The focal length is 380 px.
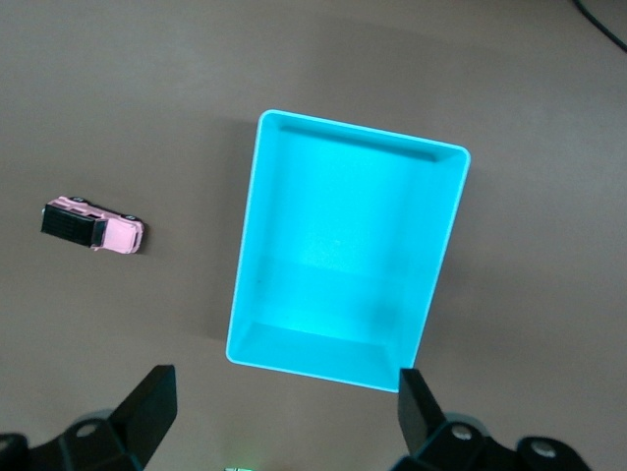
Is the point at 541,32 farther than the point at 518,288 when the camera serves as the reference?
No

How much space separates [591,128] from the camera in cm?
51.1

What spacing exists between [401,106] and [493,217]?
0.207 meters

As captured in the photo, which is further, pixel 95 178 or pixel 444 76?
pixel 95 178

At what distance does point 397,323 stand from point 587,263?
293 millimetres

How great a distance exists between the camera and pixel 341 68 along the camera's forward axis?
0.508m

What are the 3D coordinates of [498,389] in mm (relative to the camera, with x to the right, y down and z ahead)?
(297, 247, 601)

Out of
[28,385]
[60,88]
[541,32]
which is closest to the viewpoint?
[541,32]

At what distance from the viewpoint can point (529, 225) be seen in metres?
0.543

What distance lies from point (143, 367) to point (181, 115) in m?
0.405

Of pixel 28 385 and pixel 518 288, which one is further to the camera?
pixel 28 385

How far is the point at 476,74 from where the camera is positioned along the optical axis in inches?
19.78

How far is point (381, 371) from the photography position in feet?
1.732

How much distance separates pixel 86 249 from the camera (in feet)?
1.909

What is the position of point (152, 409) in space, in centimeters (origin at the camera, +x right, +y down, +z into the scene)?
(-5.5, 5.9, 12.8)

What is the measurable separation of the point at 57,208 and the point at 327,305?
1.317 ft

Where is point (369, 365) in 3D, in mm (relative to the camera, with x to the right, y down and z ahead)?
(79, 184, 536)

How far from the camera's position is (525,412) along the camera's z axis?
608 mm

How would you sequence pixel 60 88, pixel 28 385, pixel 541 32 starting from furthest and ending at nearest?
pixel 28 385 → pixel 60 88 → pixel 541 32

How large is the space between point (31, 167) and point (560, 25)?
756mm

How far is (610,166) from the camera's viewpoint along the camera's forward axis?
0.520 metres

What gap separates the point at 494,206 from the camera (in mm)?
540

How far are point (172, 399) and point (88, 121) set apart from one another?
0.524 meters
